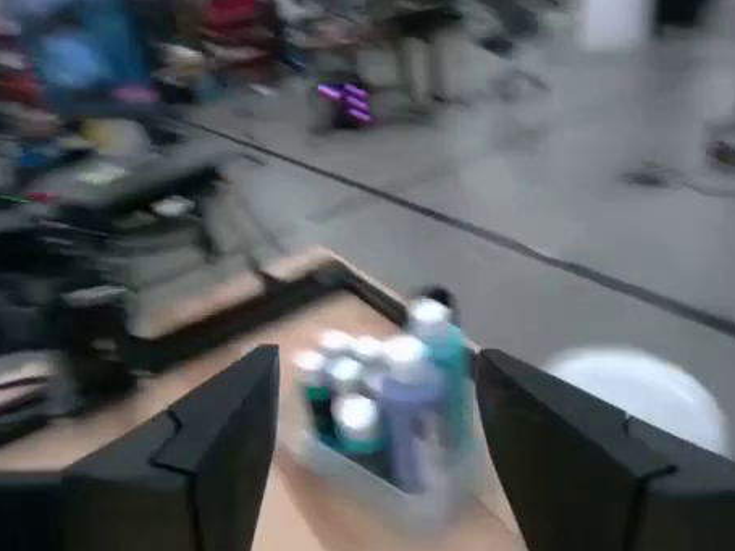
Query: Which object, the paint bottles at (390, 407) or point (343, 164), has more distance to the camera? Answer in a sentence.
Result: Comparing the paint bottles at (390, 407) with point (343, 164), the object at greater depth is point (343, 164).
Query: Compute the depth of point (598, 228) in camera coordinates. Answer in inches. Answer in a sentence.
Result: The camera is separated from point (598, 228) by 103.8 inches.
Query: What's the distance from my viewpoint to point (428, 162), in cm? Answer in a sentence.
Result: From where the picture was taken, point (428, 162) is about 395.6 centimetres away.
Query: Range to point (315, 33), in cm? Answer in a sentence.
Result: Relative to the camera, point (315, 33) sits at a depth of 490.5 centimetres.
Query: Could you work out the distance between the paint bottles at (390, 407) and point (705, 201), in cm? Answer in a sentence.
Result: The distance of the paint bottles at (390, 407) from point (705, 201) is about 287.5 centimetres.
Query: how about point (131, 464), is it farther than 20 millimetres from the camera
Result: Yes
